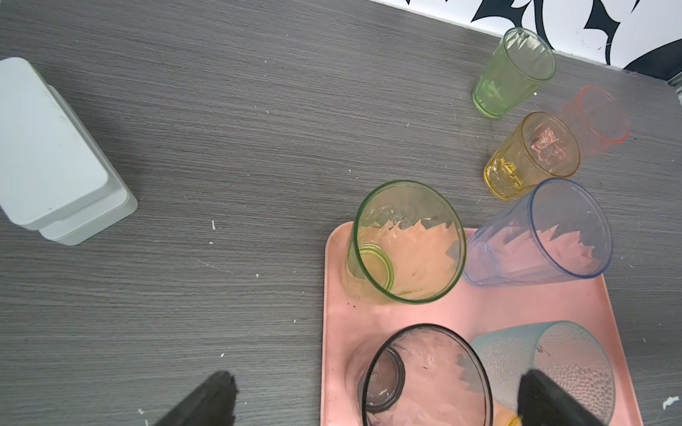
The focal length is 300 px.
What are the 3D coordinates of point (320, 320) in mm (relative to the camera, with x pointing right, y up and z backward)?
(-19, -104, -310)

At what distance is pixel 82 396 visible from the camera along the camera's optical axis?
0.266 meters

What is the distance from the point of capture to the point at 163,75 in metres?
0.374

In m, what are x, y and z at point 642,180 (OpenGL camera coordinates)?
(0.529, 0.053, -0.462)

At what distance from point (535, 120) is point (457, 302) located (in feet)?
0.763

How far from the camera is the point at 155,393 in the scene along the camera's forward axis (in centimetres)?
27.2

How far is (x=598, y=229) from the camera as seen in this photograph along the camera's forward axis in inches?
9.47

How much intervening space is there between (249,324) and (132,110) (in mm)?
252

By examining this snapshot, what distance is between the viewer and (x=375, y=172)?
1.245ft

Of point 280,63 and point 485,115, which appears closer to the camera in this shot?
point 280,63

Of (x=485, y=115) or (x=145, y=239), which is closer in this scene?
(x=145, y=239)

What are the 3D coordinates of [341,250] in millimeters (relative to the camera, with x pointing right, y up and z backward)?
(3, -39, -334)

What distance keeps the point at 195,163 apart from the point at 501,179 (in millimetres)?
371

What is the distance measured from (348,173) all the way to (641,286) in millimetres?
459

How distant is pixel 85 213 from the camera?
281 millimetres

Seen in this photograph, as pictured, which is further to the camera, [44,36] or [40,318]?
[44,36]

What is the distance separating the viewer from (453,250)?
0.704 feet

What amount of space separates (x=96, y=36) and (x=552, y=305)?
0.626m

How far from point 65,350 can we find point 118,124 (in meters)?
0.208

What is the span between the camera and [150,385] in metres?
0.273

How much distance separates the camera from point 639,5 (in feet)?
1.579
